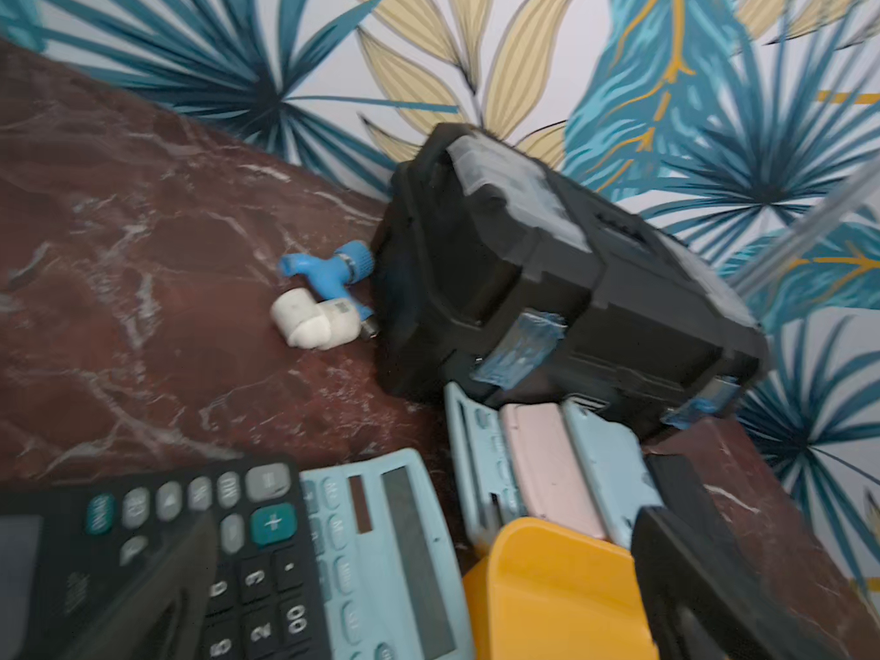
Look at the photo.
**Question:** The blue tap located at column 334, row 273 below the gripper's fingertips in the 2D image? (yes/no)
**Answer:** No.

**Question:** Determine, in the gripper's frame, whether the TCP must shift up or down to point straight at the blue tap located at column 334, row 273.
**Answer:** down

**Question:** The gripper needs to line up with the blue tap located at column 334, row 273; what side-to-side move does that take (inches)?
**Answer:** left: 3

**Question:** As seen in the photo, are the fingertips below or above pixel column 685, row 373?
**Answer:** Below.

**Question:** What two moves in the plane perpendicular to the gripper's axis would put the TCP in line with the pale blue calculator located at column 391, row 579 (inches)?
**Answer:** left: 1, down: 7

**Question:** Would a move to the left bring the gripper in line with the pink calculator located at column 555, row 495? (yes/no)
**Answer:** No.

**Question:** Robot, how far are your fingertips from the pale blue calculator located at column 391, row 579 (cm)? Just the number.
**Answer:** 20

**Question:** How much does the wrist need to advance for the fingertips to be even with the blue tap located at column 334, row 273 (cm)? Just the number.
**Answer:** 31

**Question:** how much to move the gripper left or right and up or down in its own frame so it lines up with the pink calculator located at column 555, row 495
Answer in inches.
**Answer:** right: 4, down: 9

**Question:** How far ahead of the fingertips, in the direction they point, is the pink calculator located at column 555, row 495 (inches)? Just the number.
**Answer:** 7

